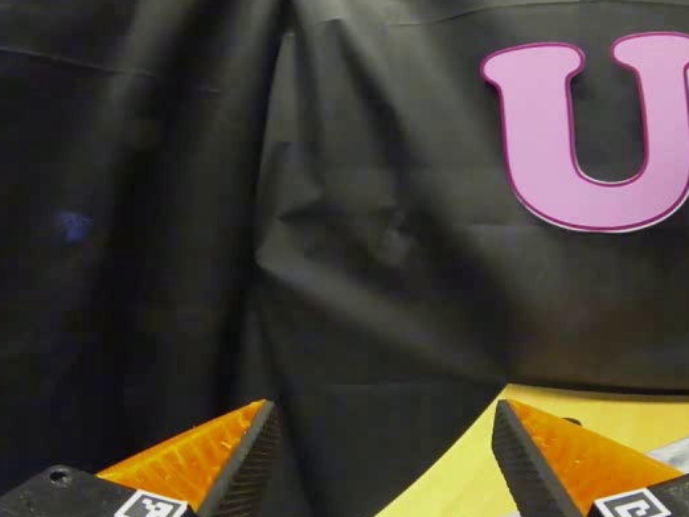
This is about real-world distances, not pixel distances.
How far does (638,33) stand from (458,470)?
72.3 cm

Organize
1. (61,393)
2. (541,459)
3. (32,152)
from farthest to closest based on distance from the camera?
(61,393), (32,152), (541,459)

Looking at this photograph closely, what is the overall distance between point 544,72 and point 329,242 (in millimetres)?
458

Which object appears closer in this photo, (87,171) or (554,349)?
(87,171)

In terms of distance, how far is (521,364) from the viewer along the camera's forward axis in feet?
2.06

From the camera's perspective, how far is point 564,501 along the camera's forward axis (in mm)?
74

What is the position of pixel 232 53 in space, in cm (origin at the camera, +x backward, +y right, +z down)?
(-58.6, -18.9, -36.4)

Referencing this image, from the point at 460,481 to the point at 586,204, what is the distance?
45.1cm

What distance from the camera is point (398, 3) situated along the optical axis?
593 mm

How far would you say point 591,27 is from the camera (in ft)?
1.49

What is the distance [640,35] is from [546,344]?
1.827ft

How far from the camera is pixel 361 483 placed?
0.76 meters

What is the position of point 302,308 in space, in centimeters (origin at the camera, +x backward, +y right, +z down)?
(-71.8, -7.3, 9.8)

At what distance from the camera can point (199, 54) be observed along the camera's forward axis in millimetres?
533

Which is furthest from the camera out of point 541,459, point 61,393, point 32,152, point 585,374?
point 585,374

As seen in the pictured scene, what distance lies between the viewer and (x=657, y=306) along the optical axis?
48.7cm

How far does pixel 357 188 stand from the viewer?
2.208ft

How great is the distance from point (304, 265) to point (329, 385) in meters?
0.25

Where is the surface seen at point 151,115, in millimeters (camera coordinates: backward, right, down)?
(-493, -263, -207)

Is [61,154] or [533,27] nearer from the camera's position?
[61,154]

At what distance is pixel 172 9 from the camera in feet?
1.53

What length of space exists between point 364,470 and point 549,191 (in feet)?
2.21

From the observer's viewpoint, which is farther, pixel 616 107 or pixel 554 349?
pixel 554 349
